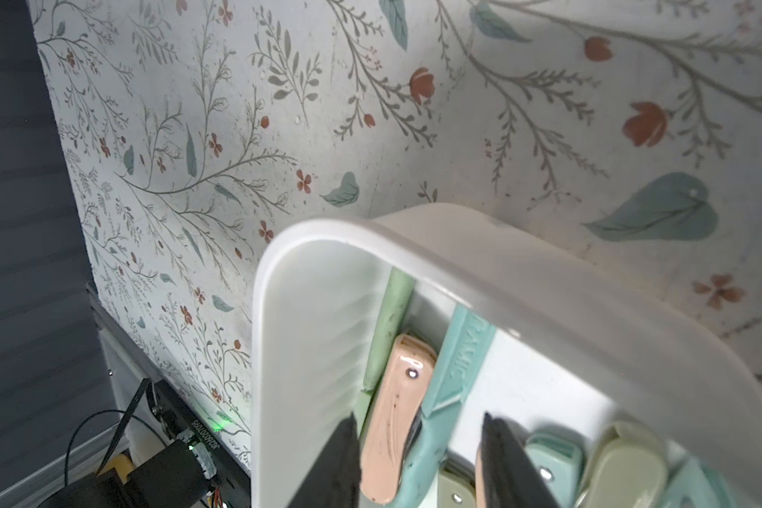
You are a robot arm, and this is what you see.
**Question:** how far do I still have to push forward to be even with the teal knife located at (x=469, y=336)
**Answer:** Depth-wise, along the approach, the teal knife located at (x=469, y=336) lies in front of the fingers by 5.4 centimeters.

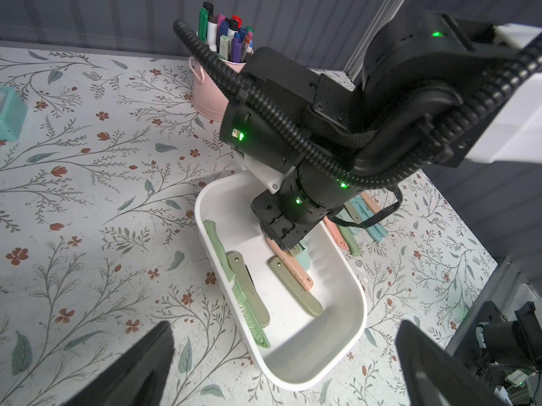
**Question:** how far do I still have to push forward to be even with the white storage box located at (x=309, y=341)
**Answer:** Depth-wise, along the approach, the white storage box located at (x=309, y=341) lies in front of the fingers by 13.3 centimeters.

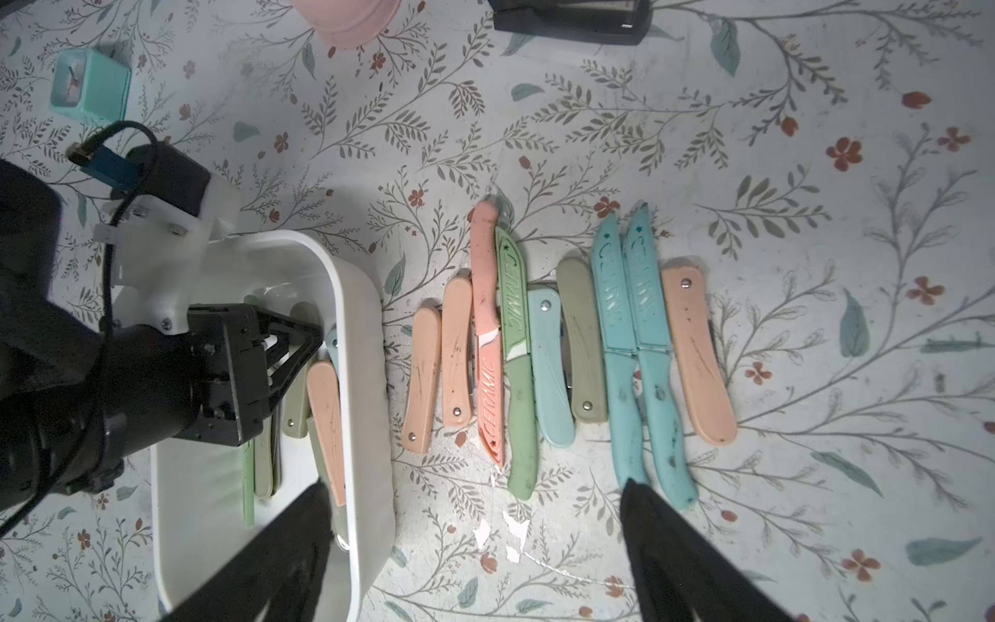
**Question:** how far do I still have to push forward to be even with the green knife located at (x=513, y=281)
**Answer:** Depth-wise, along the approach, the green knife located at (x=513, y=281) lies in front of the fingers by 16.0 centimeters.

